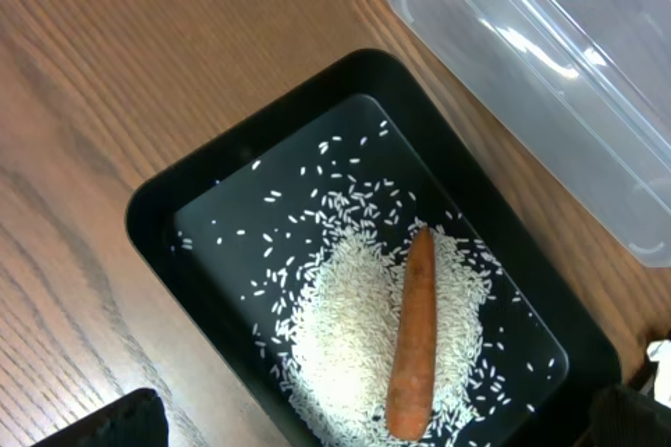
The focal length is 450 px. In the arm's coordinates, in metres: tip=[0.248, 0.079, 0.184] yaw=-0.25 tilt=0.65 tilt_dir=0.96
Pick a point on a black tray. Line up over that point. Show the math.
Black tray: at (365, 92)
Where the gripper would land: (295, 349)
Gap right in the image ≈ 0.040 m
Gap up in the image ≈ 0.169 m
Image right, in the arm's axes = (cos(yaw), sin(yaw)) = (cos(-0.25), sin(-0.25)) = (0.969, -0.247)
Image up, in the arm's axes = (-sin(yaw), cos(yaw)) = (0.247, 0.969)
Move = gap right × image right + gap up × image up = 0.040 × (0.969, -0.247) + 0.169 × (0.247, 0.969) = (0.081, 0.154) m
Goal = tip + move = (0.248, 0.079) + (0.081, 0.154) = (0.329, 0.233) m
Distance to move = √(0.081² + 0.154²) = 0.174 m
Lined up before moving (within 0.02 m)? 0.174 ≥ 0.02, so no
